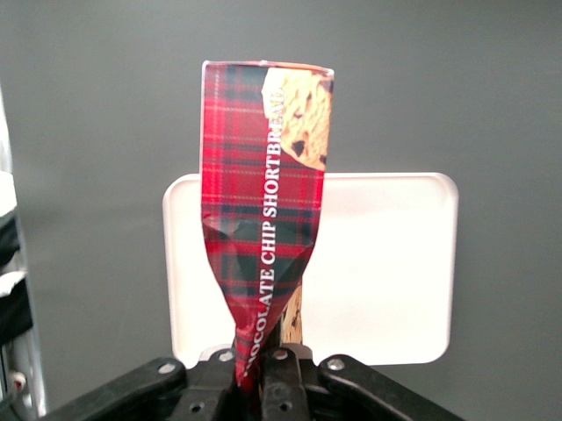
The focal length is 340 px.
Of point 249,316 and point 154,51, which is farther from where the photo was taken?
point 154,51

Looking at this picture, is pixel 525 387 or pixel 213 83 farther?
pixel 525 387

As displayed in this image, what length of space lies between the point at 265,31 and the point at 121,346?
0.437 m

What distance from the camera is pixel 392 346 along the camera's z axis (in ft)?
1.499

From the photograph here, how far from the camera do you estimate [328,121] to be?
0.320 ft

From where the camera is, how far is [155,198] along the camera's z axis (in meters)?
0.424

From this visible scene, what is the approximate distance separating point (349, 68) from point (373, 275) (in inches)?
10.26

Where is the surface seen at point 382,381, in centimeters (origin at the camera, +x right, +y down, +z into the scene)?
(2.9, 4.9, 10.0)

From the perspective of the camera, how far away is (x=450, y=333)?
0.458m

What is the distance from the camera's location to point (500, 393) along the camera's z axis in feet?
1.552

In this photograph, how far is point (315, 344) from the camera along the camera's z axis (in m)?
0.452

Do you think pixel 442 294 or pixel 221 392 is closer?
pixel 221 392

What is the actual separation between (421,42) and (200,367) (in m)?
0.437

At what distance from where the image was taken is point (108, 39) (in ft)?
1.304

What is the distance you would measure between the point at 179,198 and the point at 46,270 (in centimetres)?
19.5

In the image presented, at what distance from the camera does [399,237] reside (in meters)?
0.438

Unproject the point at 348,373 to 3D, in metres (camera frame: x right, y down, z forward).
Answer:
(0.020, 0.048, 0.103)

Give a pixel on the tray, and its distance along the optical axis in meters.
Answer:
(386, 273), 0.443 meters
